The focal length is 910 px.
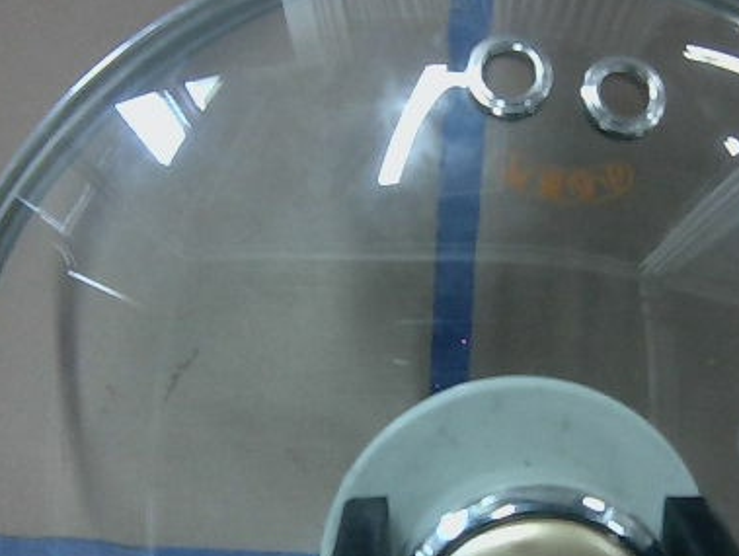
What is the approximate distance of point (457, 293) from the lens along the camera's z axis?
225 mm

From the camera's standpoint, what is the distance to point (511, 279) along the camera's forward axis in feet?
0.739

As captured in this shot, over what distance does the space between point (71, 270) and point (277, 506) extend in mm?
78

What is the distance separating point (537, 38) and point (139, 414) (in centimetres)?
13.6

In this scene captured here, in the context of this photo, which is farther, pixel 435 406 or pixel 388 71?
pixel 388 71

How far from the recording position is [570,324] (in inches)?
8.88

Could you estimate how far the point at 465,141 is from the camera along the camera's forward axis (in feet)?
0.749

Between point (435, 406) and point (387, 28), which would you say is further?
point (387, 28)

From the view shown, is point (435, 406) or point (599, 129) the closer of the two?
point (435, 406)

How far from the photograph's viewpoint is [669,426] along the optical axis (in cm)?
22.6

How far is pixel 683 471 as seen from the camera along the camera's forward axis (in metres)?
0.154

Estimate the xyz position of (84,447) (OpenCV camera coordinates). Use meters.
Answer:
(-0.072, 0.043, 0.237)

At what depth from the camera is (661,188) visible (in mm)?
226

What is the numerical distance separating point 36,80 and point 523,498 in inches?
6.19

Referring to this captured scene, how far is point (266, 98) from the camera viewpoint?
0.229 meters

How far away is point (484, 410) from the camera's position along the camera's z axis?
15.6 centimetres

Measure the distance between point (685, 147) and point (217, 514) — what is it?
151mm

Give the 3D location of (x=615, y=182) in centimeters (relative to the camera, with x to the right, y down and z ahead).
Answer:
(6.2, -2.4, 22.7)

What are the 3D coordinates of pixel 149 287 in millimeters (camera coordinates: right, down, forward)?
(-54, 3, 233)

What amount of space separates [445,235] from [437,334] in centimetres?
2.5
